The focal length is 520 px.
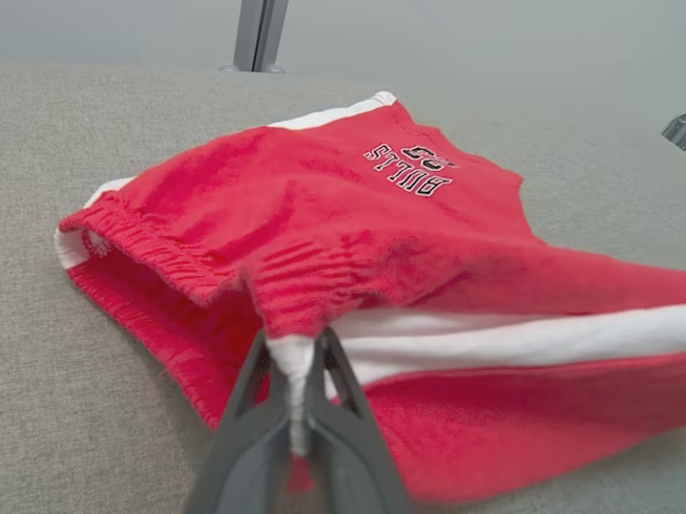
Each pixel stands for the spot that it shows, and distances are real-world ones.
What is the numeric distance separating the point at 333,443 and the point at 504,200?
1.048 ft

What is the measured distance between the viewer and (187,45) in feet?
2.281

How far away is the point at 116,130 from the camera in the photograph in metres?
0.324

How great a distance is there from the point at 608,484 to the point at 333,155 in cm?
23.9

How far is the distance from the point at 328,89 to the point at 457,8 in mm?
467

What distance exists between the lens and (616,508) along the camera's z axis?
0.236 metres

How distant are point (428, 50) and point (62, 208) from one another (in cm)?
72.9

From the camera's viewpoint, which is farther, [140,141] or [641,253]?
[641,253]

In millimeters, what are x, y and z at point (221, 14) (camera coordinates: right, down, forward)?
(-160, -318, 688)

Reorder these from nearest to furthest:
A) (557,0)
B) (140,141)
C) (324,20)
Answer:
1. (140,141)
2. (324,20)
3. (557,0)

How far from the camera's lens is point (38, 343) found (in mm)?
200

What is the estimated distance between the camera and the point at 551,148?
0.498m

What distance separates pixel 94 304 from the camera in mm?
220

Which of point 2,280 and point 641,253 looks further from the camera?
point 641,253

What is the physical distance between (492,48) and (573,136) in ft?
1.390

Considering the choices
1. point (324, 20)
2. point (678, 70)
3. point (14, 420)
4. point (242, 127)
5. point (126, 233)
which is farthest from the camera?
point (678, 70)

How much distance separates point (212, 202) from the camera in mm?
262

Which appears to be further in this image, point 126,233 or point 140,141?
point 140,141

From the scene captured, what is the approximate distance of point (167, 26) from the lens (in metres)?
0.669

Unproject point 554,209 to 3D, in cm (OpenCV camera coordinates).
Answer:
(16.0, -3.5, 40.5)

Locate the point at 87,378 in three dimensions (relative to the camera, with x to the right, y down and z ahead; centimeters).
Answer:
(-10.2, 4.9, 19.6)

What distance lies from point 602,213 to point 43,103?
419mm

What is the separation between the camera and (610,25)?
956mm
